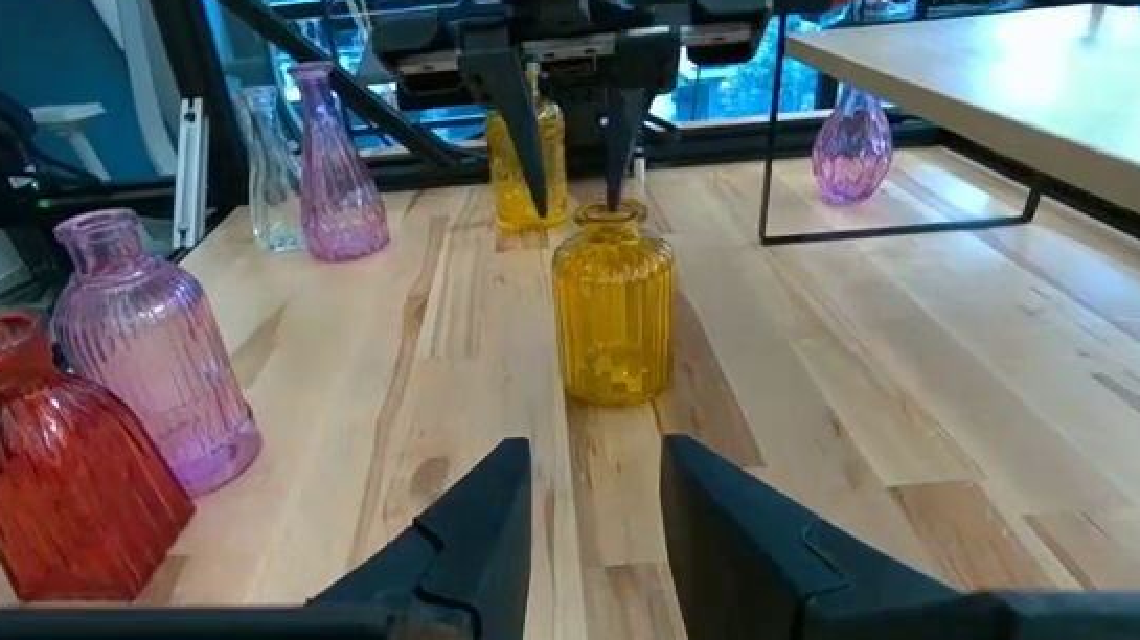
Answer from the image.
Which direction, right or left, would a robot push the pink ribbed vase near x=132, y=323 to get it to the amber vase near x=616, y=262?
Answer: Right
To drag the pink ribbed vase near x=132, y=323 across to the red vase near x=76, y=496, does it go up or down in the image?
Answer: Down
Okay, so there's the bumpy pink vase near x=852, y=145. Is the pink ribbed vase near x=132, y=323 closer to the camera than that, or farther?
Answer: Closer
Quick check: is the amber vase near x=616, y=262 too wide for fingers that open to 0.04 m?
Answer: Yes
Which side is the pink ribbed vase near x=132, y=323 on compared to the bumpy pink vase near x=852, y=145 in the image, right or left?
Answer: Left
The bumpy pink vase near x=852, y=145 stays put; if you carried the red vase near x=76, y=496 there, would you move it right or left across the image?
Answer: Right
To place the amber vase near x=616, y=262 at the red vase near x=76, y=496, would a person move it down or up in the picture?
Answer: Down
